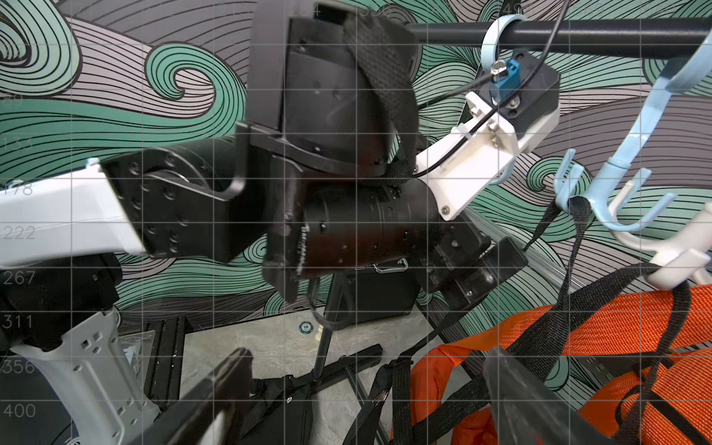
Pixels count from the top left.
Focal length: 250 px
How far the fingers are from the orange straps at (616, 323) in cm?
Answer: 21.4 centimeters
